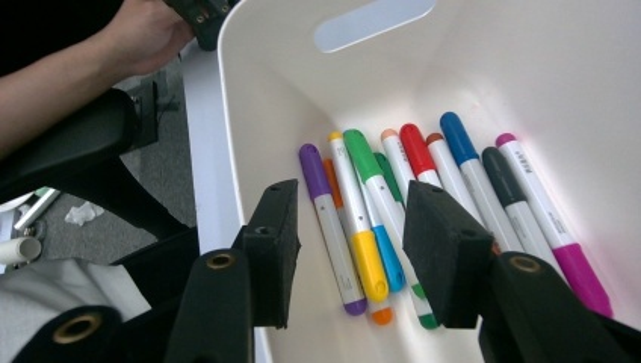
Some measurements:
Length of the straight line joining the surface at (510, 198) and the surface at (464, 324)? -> 0.178 metres
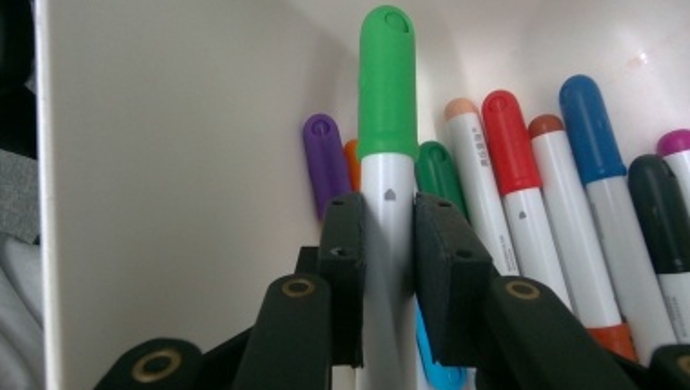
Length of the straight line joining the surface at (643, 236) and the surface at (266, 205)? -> 0.145 metres
